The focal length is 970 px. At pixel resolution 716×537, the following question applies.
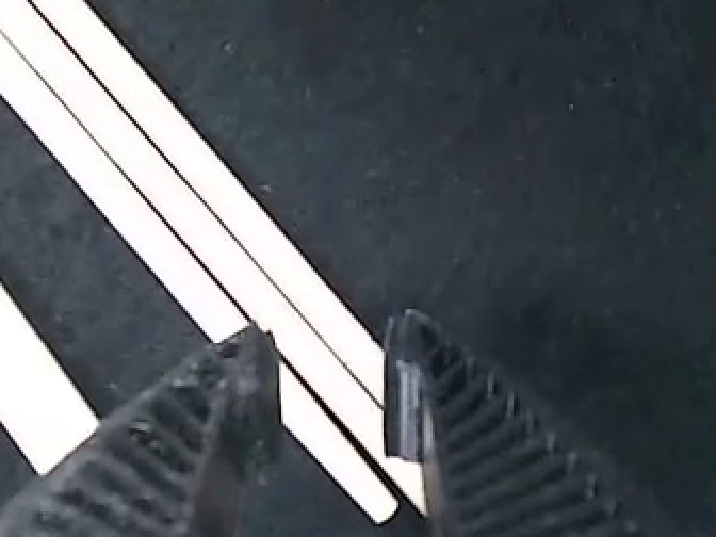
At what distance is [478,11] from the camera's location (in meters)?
0.149

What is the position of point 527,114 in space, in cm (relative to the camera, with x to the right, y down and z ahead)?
(2.7, -2.4, 15.0)

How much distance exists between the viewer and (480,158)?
0.150 metres

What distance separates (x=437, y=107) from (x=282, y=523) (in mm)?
69

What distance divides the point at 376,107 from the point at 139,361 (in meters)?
0.053

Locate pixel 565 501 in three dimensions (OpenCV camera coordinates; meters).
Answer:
(0.021, 0.023, 0.098)

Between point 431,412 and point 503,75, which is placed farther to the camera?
point 503,75

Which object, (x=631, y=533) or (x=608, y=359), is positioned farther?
(x=608, y=359)

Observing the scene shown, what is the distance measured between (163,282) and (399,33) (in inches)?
2.09

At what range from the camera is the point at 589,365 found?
15.3 cm

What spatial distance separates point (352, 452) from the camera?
0.150m

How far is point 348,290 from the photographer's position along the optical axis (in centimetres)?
15.0

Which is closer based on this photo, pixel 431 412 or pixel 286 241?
pixel 431 412

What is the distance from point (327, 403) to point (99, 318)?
1.46 inches

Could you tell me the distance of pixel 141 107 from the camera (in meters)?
0.146

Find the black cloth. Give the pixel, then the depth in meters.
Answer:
(710, 52), 0.152 meters

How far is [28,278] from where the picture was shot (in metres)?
0.146

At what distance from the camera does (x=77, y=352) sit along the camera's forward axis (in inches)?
5.80
